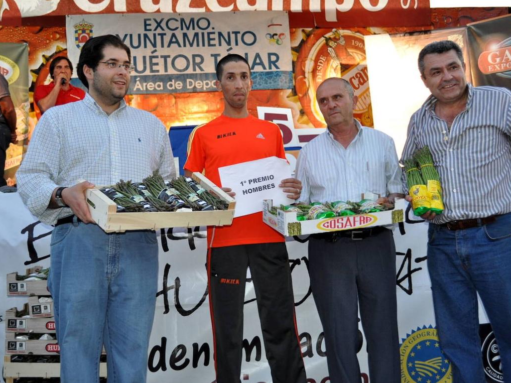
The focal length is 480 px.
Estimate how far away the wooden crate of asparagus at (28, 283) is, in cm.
303.5
